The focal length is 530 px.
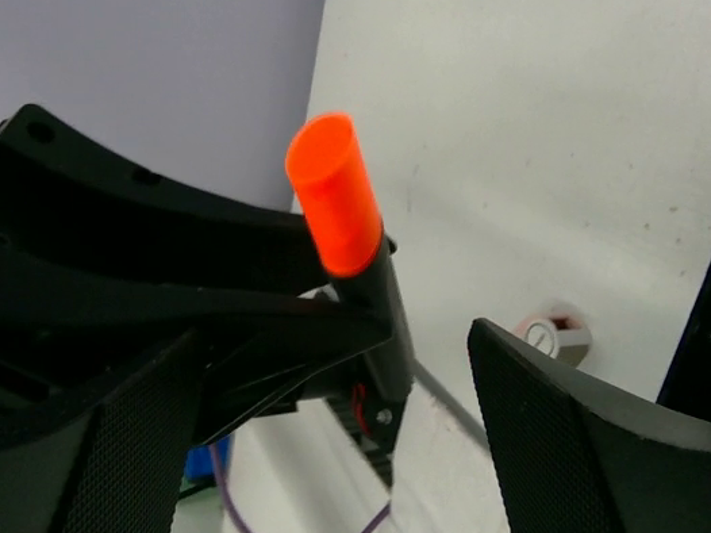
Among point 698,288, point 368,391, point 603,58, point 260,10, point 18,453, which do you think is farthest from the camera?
point 260,10

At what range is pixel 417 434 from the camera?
1.444 ft

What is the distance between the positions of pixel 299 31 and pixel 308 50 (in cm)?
2.6

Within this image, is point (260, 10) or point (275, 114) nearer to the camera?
point (260, 10)

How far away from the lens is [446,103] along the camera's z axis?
1.371 ft

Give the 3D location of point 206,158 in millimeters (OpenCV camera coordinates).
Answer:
(-194, -139, 681)

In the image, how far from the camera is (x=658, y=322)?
270mm

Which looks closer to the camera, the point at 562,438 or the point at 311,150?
the point at 562,438

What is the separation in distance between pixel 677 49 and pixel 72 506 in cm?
30.6

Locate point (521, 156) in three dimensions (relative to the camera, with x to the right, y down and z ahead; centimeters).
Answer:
(10.9, -7.3, 35.0)

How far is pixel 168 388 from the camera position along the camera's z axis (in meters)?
0.11

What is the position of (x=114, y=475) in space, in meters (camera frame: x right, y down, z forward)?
(-0.040, 0.034, 0.087)

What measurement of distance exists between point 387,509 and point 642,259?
33.3 centimetres

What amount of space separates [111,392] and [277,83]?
64.6 cm

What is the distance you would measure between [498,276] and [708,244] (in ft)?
0.46

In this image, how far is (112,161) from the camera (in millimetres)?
164

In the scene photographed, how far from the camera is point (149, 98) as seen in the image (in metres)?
0.62

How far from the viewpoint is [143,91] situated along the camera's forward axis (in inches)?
24.23

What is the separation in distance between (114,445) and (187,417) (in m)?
0.04

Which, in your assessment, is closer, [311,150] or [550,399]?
[550,399]

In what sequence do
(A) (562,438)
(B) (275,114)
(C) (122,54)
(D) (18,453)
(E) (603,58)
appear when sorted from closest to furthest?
(D) (18,453) < (A) (562,438) < (E) (603,58) < (C) (122,54) < (B) (275,114)

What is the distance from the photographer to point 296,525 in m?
0.67

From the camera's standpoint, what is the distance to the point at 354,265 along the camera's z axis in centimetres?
12.9
